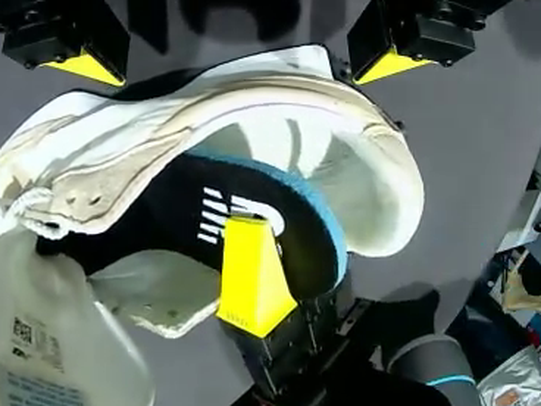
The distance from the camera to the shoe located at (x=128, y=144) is 9.9 centimeters.
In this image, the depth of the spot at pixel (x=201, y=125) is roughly 10.1 centimeters.
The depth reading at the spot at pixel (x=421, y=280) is 33.3 centimeters.
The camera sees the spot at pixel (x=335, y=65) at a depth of 18.3 centimeters.
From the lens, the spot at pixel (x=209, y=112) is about 10.3 centimeters away.
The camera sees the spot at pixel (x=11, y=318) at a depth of 7.7 centimeters.
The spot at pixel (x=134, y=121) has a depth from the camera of 10.8 centimeters.
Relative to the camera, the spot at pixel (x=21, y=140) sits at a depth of 12.7 centimeters.
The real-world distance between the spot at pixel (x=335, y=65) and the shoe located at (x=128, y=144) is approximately 14.2 centimeters.
